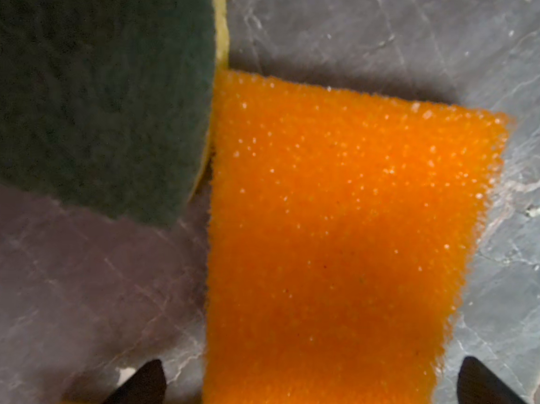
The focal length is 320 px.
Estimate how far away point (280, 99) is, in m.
0.071
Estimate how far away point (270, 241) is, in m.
0.079
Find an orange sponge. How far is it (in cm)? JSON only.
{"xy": [331, 259], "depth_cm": 8.2}
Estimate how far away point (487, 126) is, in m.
0.074
